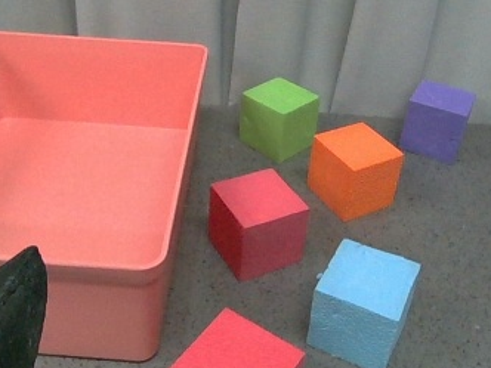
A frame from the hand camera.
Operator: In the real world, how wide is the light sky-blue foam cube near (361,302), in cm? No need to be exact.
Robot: roughly 6 cm
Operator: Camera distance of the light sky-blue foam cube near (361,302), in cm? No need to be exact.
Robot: roughly 39 cm
